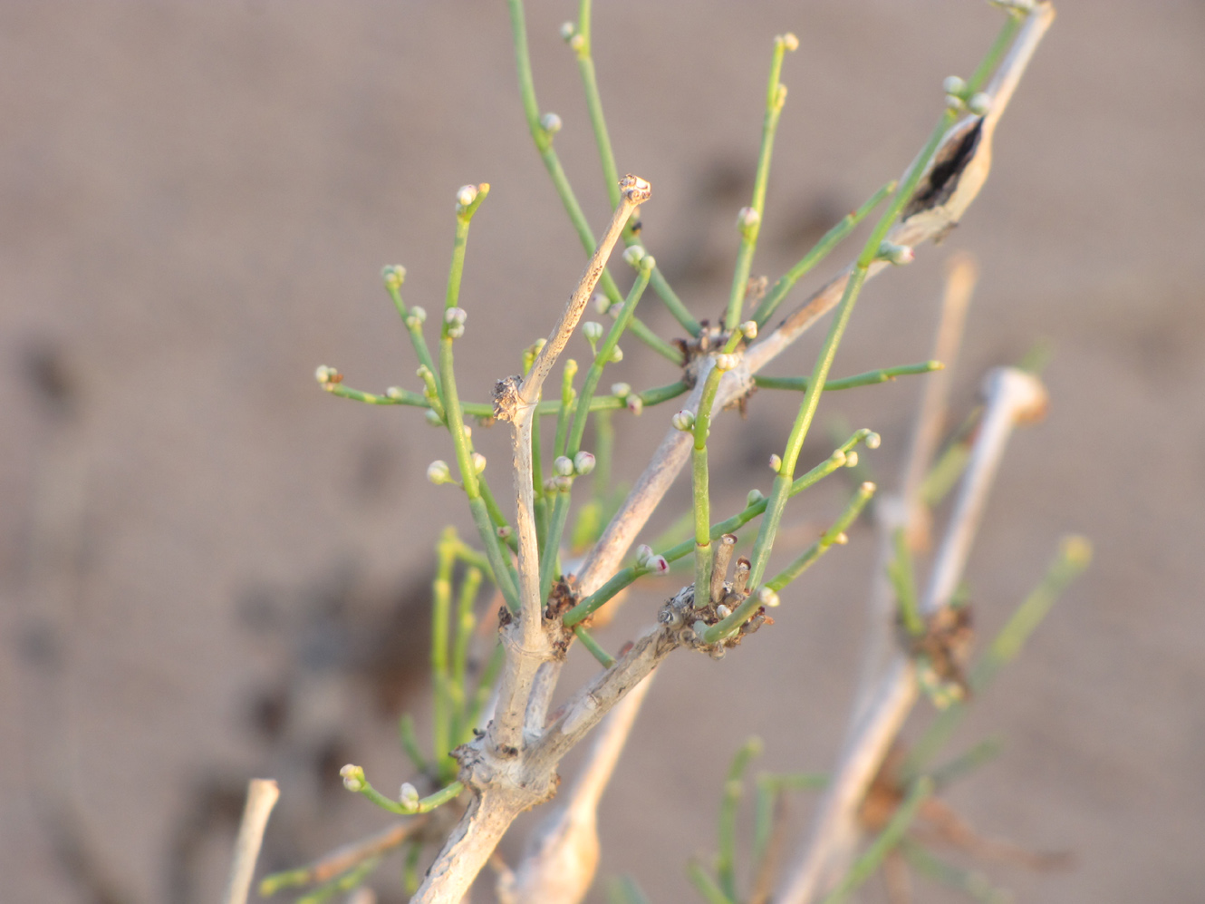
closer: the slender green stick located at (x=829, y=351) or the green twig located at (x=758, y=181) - the slender green stick
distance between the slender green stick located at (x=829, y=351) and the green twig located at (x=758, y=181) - 2.9 centimeters
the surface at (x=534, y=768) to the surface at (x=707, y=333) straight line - 4.9 centimeters
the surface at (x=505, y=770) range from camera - 12.2 centimeters
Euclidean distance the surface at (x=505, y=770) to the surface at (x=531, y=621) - 1.7 centimeters
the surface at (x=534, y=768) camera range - 12.2 centimeters
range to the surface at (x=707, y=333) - 13.5 centimeters
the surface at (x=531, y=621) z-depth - 11.6 centimeters
